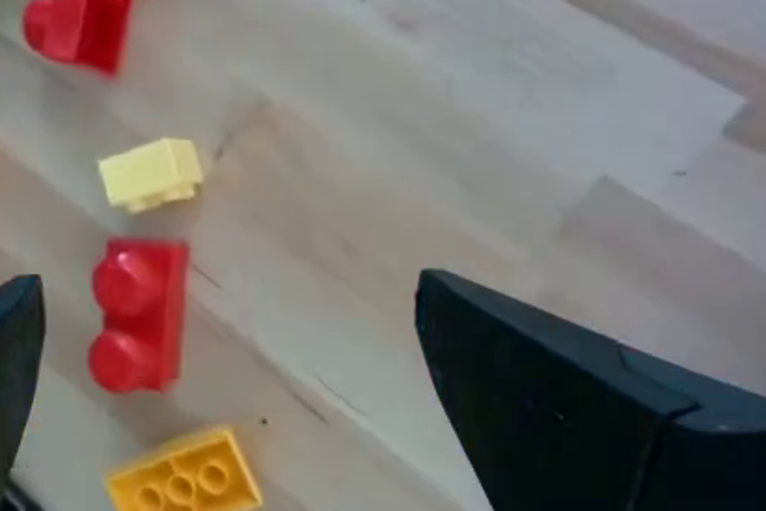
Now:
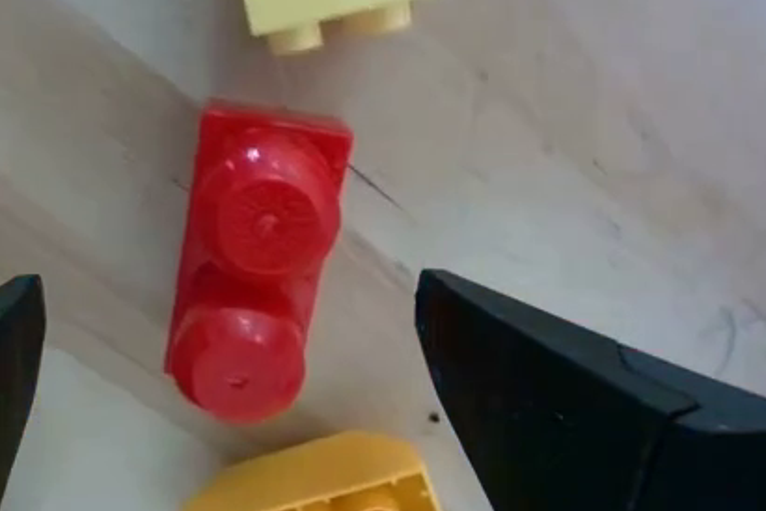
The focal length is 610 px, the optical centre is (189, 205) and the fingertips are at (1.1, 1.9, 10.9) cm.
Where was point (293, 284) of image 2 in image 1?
[143, 322]
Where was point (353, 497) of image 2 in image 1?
[197, 454]
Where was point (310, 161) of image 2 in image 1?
[143, 259]
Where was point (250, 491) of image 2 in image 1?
[149, 454]
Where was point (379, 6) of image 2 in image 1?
[163, 190]
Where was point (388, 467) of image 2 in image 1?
[215, 436]
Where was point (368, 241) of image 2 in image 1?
[208, 308]
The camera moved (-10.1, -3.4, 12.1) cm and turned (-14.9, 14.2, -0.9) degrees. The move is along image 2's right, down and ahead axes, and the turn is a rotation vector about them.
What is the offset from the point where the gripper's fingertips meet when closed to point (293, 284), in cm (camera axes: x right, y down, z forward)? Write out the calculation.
In image 1: (143, 322)
Lens distortion: small
Corrected for the turn = (143, 322) rotated by (14.9, -14.2, 0.9) degrees = (-15, 161)
Shift in x = -15 - 293 = -308 px
Pixels from centre = -15 - 189 = -204 px
Depth = (focal length * move right - pixels from centre * move ahead) / shift = (610 * (-10.1) - (-204) * 12.1) / (-308) = (-6161 - (-2468.4)) / (-308) = -3692.6 / (-308) = 12.0 cm
Right of the camera = (x - centre x) * depth / focal length = (293 - 189) * 12.0 / 610 = 2.0 cm
Down from the camera = (y - centre y) * depth / focal length = (284 - 205) * 12.0 / 610 = 1.6 cm
From the fingertips = (right, down, depth) - fingertips = (2.0, 1.6, 12.0) - (1.1, 1.9, 10.9) = (0.9, -0.3, 1.1) cm
Is that point where the fingertips would close? maybe
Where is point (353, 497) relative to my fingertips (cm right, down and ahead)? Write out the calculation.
In image 1: (197, 454)
Lens distortion: small
Corrected for the turn = (197, 454) rotated by (14.9, -14.2, 0.9) degrees = (44, 286)
Shift in x = 44 - 353 = -309 px
Pixels from centre = 44 - 189 = -145 px
Depth = (focal length * move right - pixels from centre * move ahead) / shift = (610 * (-10.1) - (-145) * 12.1) / (-309) = (-6161 - (-1754.5)) / (-309) = -4406.5 / (-309) = 14.3 cm
Right of the camera = (x - centre x) * depth / focal length = (353 - 189) * 14.3 / 610 = 3.8 cm
Down from the camera = (y - centre y) * depth / focal length = (497 - 205) * 14.3 / 610 = 6.8 cm
From the fingertips = (right, down, depth) - fingertips = (3.8, 6.8, 14.3) - (1.1, 1.9, 10.9) = (2.7, 4.9, 3.4) cm
Is that point where the fingertips would close? no
